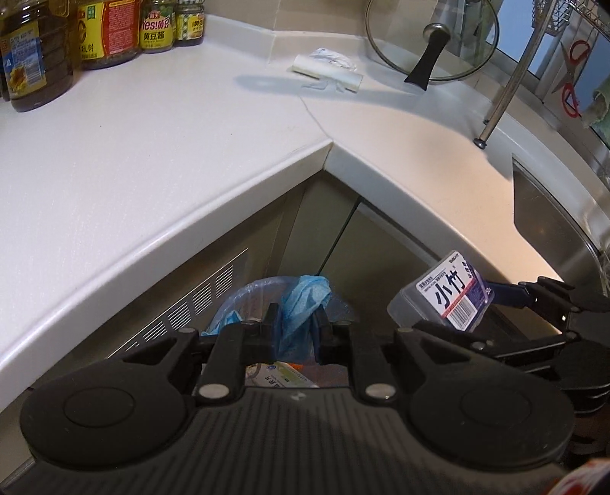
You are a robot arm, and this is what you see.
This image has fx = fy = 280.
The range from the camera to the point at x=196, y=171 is 21.2 cm.
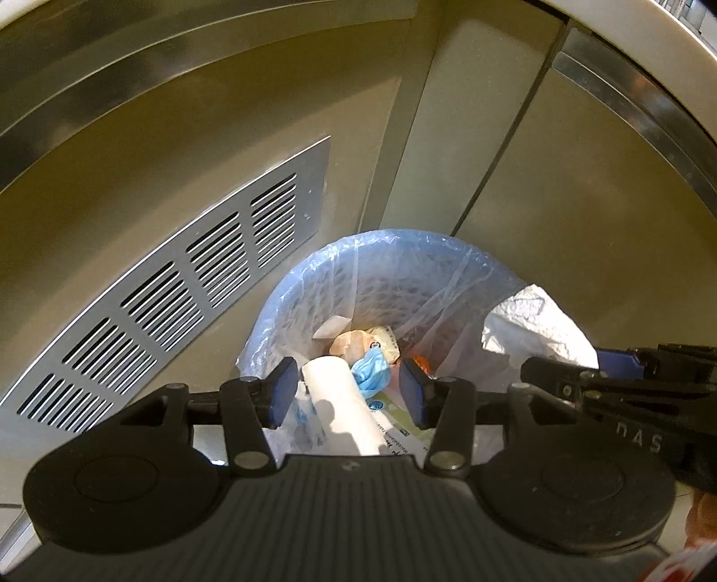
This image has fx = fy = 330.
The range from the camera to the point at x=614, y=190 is 16.0 cm.
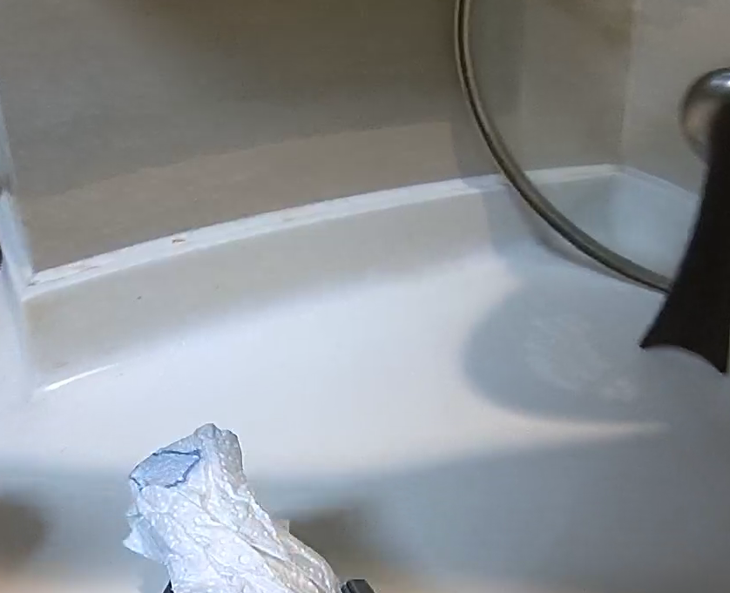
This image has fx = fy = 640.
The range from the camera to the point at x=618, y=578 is 22.2 cm.
